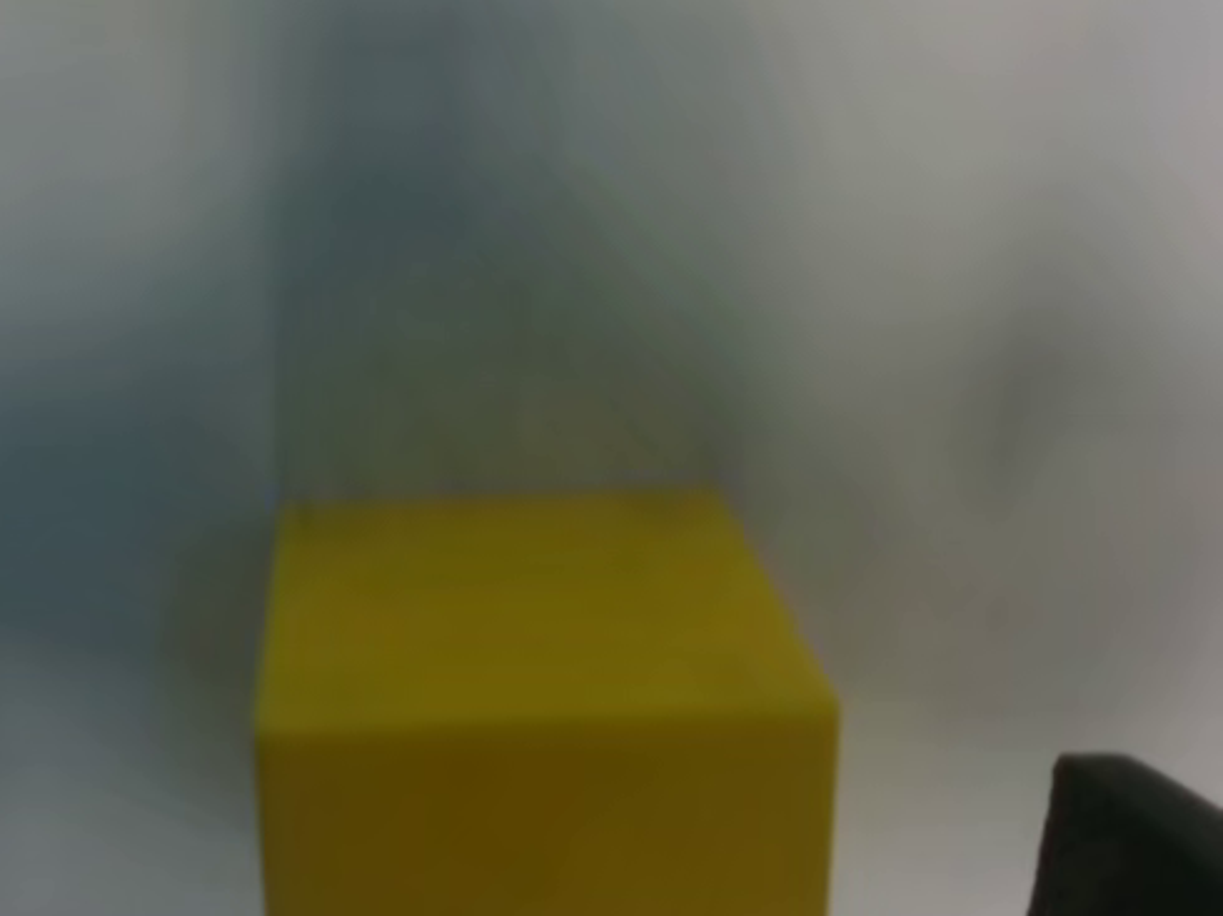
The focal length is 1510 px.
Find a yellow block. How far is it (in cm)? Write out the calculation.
Location: (555, 847)
Edge pixels: (260, 761), (834, 761)
Size in the image = 834 - 260 = 574 px
Physical size: about 3.9 cm
Depth = focal length * physical size / size in the image = 1510 * 3.9 / 574 = 10.3 cm
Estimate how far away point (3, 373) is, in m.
0.138
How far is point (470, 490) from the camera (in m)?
0.144
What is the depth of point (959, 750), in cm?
15.4
